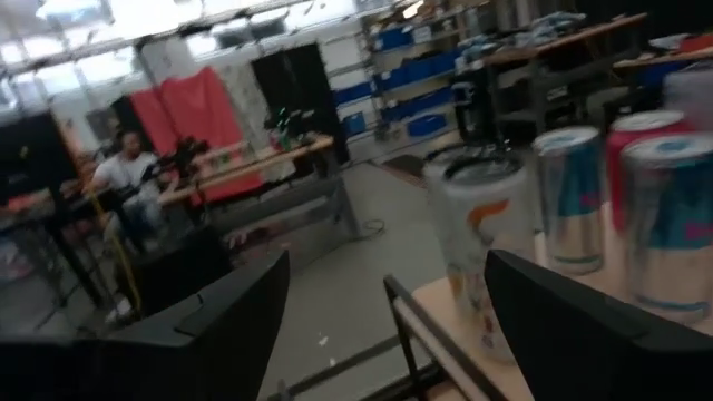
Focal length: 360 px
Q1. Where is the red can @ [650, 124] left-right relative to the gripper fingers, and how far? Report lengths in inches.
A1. 10.7 in to the right

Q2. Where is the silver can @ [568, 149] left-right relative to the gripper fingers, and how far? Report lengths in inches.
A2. 6.9 in to the right

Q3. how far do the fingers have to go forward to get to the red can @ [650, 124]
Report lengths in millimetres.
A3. 256 mm

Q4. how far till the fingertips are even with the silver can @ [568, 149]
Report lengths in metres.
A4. 0.220 m

